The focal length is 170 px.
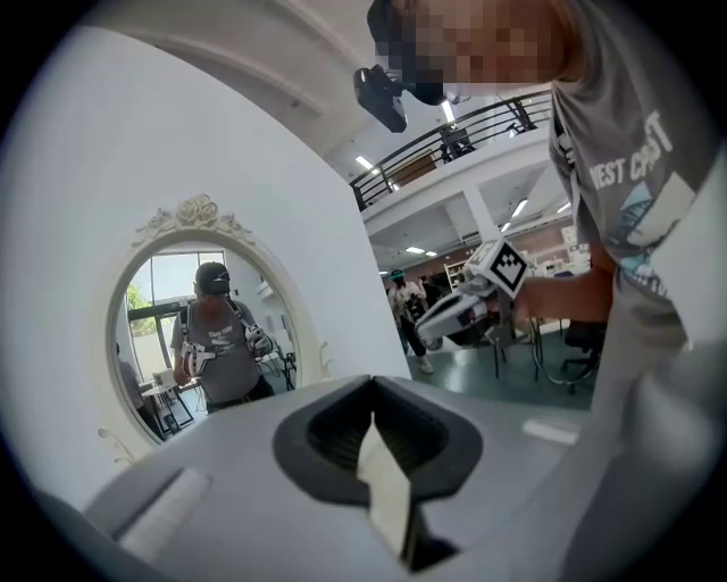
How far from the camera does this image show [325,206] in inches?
30.36

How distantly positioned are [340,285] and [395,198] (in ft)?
7.304

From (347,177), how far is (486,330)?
4.873 meters

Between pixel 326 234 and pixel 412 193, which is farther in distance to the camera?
pixel 412 193

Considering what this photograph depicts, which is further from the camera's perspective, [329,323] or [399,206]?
[399,206]

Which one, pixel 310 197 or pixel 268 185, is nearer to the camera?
pixel 268 185

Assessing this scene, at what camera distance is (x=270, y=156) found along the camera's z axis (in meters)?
0.527

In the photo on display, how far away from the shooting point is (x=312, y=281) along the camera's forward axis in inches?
23.20

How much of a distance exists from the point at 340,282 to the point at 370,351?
35.8cm

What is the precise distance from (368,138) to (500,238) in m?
4.225

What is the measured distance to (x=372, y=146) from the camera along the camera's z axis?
3.150 meters

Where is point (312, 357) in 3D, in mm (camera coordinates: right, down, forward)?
(-162, 190, 481)

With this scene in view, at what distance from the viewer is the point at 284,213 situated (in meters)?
0.538

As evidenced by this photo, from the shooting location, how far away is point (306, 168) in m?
0.710

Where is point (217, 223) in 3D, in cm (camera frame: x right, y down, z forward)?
(-36.7, -17.3, 32.6)

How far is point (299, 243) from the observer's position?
1.879 feet

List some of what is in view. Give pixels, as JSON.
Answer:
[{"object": "mirror", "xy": [199, 331]}]

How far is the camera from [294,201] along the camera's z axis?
59.6cm
